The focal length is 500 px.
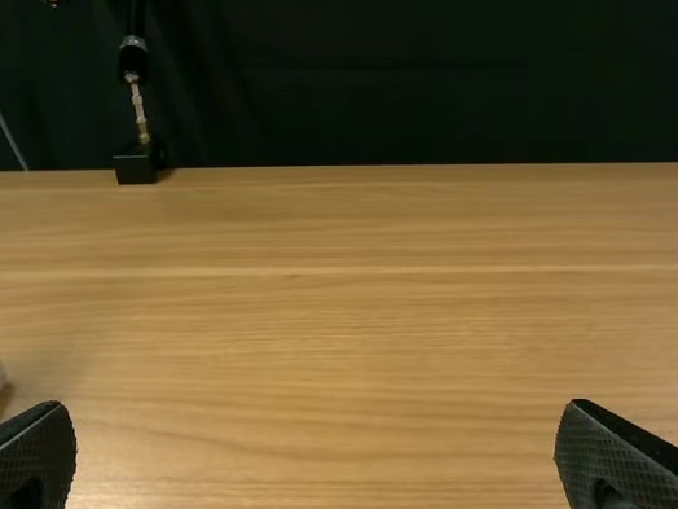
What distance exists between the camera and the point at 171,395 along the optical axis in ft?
0.998

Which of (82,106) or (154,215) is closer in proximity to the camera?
(154,215)

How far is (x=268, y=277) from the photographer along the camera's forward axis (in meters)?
0.414

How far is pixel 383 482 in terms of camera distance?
0.257 metres

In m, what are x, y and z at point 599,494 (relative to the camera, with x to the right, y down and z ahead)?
(0.042, 0.039, 0.084)

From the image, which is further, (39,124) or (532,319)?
(39,124)

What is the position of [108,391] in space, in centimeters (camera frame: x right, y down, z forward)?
(-14.4, 8.6, 30.6)

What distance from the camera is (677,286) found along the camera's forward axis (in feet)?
1.322

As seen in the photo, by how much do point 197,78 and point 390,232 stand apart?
37.6cm

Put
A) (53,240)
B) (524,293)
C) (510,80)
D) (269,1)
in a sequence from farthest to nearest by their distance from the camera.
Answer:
(510,80) → (269,1) → (53,240) → (524,293)

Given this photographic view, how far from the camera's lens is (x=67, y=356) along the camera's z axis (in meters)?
0.332

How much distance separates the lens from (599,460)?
8.3cm

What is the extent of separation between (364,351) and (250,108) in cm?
46.2

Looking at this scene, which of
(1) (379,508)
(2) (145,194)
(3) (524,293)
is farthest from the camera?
(2) (145,194)

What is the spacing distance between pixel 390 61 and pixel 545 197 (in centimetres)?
27.1

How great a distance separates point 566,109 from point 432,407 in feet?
1.788

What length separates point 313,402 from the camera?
0.302 m

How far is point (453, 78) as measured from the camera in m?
0.668

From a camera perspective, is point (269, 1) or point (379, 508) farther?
point (269, 1)

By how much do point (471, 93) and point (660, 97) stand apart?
24.9 centimetres

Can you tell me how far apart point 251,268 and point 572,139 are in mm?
521

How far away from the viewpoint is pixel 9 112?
0.682m

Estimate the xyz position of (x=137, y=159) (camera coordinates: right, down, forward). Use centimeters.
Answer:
(-23.3, -11.0, 56.8)
